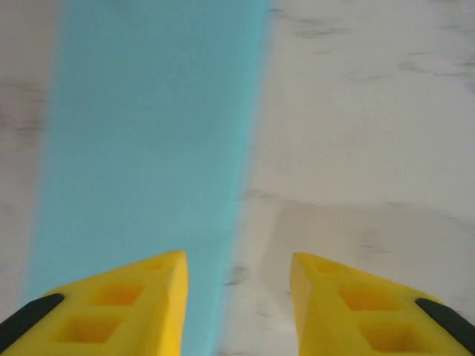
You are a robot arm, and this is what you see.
Fingers up or down in cam image for the teal-cyan paper near column 148, row 149 = up
the teal-cyan paper near column 148, row 149 L/R of the fingertips = left
remaining gripper advance to the teal-cyan paper near column 148, row 149 = 5.9 centimeters
